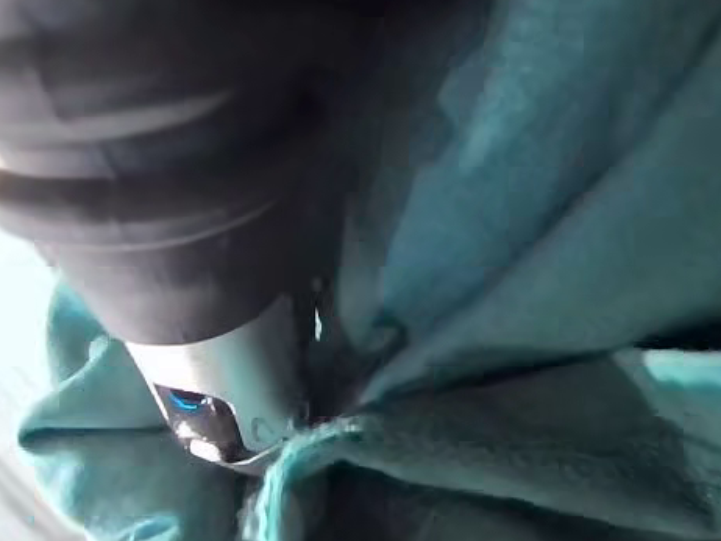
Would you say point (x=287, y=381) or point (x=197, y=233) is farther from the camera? point (x=287, y=381)
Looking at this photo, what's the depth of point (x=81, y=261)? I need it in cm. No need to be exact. 8 centimeters
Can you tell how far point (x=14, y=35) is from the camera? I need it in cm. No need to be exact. 6 centimeters
